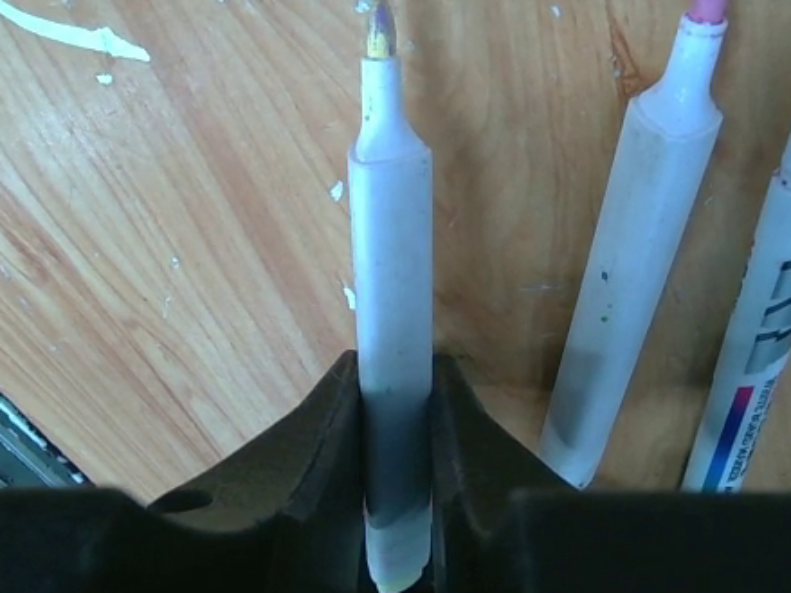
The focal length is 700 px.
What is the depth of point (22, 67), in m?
0.127
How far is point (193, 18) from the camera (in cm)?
11.1
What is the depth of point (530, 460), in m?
0.090
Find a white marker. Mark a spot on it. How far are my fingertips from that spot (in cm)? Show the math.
Where the fingertips would meet: at (400, 372), depth ≈ 14.9 cm
White marker: at (390, 159), depth ≈ 9.9 cm
Ahead = object depth − fingertip depth = 9.9 − 14.9 = -5.0 cm
Right of the fingertips ≈ 0.1 cm
Down from the fingertips ≈ -3.7 cm
Total distance = √(ahead² + right² + down²) = √((-5.0)² + 0.1² + (-3.7)²) = 6.2 cm
